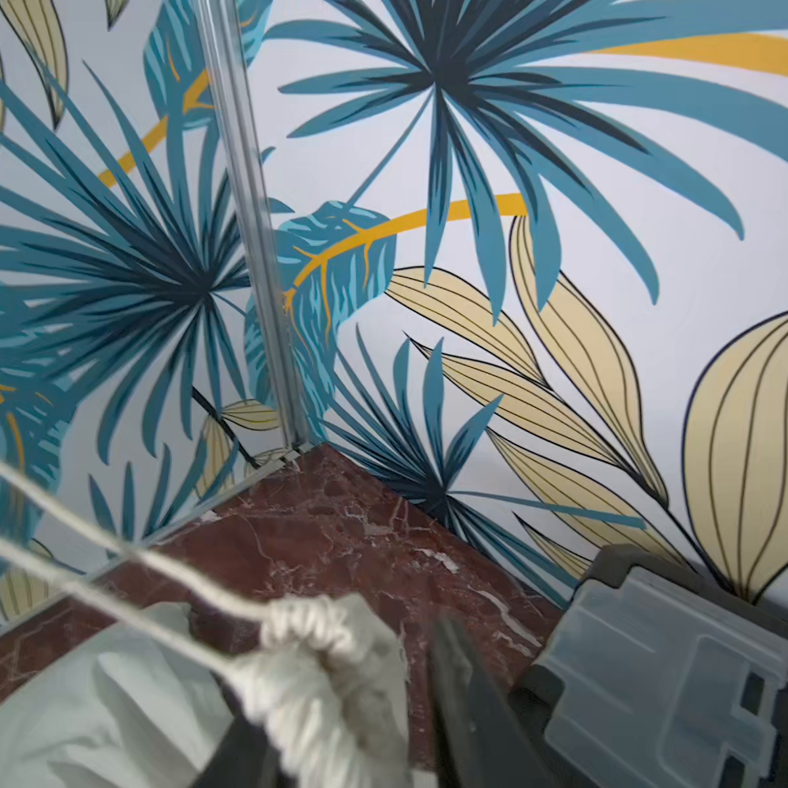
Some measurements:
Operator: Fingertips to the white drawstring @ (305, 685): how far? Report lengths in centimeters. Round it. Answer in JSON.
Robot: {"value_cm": 2}
